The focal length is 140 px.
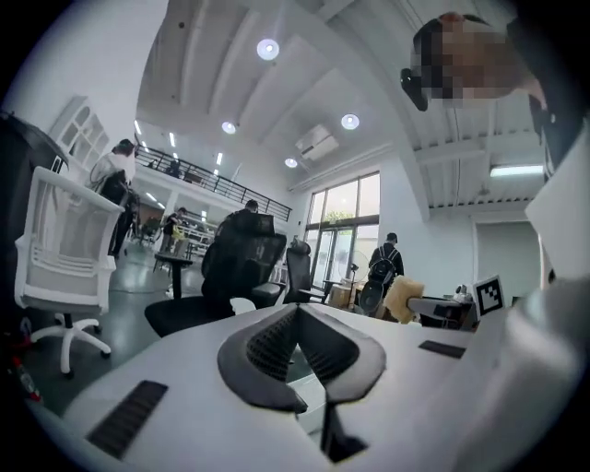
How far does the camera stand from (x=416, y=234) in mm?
2654

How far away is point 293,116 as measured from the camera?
141.16 inches

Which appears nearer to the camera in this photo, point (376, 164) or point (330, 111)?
point (330, 111)

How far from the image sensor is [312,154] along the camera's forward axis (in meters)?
4.790

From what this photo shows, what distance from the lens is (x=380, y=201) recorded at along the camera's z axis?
351.9 cm

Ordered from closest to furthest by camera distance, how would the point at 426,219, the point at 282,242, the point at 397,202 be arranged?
1. the point at 282,242
2. the point at 426,219
3. the point at 397,202

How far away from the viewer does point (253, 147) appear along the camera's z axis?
501.2 centimetres

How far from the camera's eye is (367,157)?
378.9 cm

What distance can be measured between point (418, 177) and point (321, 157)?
4.009m

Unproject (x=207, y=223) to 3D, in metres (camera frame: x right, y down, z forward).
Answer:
(-3.104, -0.427, 4.424)

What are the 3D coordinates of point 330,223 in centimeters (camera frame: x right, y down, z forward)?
(127.1, -45.1, 508.4)

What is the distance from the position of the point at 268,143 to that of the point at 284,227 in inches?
141.05

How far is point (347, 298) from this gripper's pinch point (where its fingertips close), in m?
3.613

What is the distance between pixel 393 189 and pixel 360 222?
135.1cm

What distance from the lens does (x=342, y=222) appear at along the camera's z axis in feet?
15.271

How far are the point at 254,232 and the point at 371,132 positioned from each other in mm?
4612

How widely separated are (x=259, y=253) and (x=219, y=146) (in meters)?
5.439

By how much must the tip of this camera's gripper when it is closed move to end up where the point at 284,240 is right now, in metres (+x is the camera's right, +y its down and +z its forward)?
(-0.091, -0.022, 0.861)

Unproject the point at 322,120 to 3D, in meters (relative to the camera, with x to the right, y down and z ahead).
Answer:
(0.791, -3.528, 3.511)

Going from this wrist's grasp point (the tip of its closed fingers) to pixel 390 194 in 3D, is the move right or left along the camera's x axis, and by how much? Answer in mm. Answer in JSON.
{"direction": "right", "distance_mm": 2564}

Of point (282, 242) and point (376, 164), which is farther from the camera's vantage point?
point (376, 164)

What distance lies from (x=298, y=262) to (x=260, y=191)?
4.882 meters

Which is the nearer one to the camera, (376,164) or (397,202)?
(397,202)

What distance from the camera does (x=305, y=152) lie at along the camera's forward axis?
427.6cm

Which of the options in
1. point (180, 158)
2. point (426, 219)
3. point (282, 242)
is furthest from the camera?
point (180, 158)

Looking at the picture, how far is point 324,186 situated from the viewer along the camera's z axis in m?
5.541

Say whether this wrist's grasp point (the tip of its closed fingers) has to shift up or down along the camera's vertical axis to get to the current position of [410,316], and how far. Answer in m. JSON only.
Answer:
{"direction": "down", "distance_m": 0.105}
